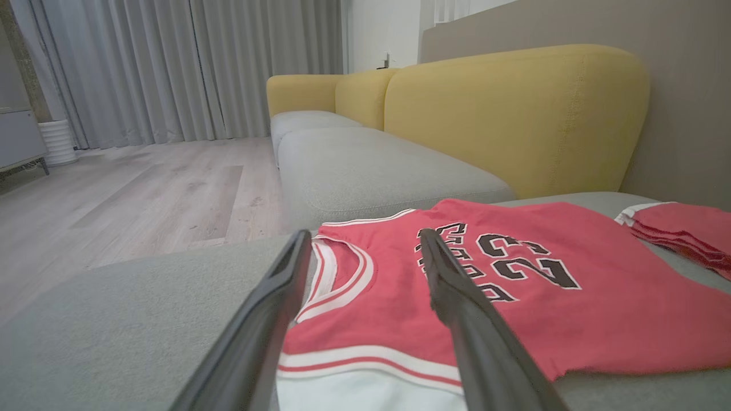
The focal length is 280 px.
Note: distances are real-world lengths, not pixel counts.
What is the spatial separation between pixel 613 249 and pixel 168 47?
12.257ft

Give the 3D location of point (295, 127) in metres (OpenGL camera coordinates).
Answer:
(-0.406, 0.528, -1.608)

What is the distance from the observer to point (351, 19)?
2.82 metres

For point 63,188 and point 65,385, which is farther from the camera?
point 63,188

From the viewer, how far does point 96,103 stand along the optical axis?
8.748 ft

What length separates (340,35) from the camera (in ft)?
10.51

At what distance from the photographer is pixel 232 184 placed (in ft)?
5.71

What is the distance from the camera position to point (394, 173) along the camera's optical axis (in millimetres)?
713

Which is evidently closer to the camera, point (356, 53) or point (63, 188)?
point (63, 188)

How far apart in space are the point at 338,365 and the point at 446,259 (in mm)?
146

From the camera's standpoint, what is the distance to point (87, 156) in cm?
247.2

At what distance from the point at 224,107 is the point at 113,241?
245.9 cm

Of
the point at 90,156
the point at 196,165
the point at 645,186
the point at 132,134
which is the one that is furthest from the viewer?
the point at 132,134

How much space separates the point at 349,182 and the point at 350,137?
0.55m

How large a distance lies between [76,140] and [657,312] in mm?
4162

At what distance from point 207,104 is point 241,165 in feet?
4.78

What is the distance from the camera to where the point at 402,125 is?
1393mm

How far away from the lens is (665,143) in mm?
677

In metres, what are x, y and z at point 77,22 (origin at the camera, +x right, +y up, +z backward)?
(-2.669, 1.814, -2.372)

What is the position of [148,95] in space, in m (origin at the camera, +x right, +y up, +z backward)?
(-2.254, 1.276, -2.807)

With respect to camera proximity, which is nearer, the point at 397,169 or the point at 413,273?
the point at 413,273

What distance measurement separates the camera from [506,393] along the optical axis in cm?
5.5

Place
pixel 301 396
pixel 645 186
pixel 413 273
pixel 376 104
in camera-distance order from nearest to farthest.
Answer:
pixel 301 396 → pixel 413 273 → pixel 645 186 → pixel 376 104
